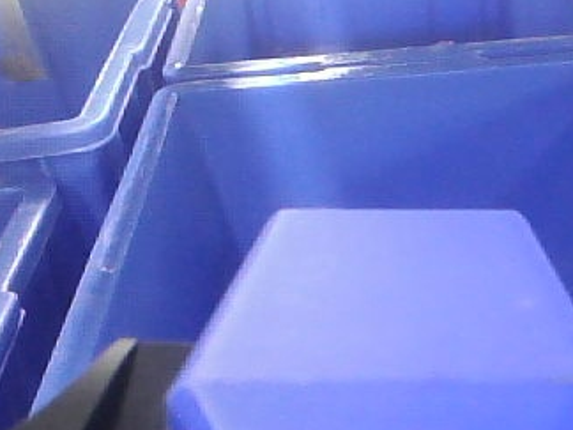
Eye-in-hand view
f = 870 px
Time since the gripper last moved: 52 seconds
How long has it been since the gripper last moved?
It has been 52 seconds since the gripper last moved.

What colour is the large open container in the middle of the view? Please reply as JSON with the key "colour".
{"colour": "blue"}

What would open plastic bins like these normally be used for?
They are normally used for storing, sorting or carrying items.

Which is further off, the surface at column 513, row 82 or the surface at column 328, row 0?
the surface at column 328, row 0

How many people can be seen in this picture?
None

